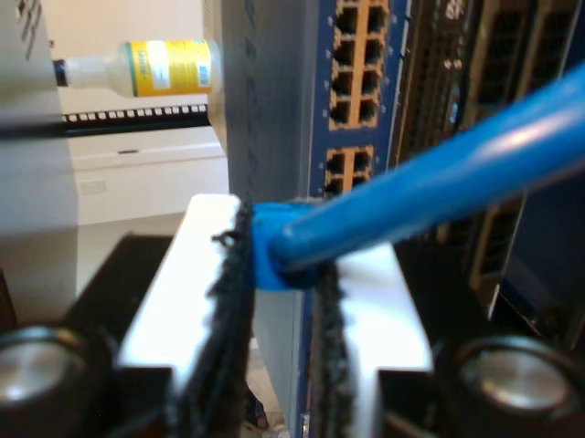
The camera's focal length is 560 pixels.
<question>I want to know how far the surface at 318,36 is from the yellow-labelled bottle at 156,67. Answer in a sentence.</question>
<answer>The distance is about 0.471 meters.</answer>
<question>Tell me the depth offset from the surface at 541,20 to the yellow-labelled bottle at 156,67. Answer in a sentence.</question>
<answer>The gap is 0.410 meters.</answer>
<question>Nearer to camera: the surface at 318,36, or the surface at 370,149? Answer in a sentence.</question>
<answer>That would be the surface at 318,36.</answer>
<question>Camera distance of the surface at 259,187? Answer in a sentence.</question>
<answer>It's roughly 0.386 meters from the lens.</answer>
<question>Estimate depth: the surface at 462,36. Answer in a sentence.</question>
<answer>That's 0.254 meters.</answer>
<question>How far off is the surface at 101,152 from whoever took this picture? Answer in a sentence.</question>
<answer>The depth is 2.687 meters.</answer>
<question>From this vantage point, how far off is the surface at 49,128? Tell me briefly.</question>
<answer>Approximately 0.479 meters.</answer>
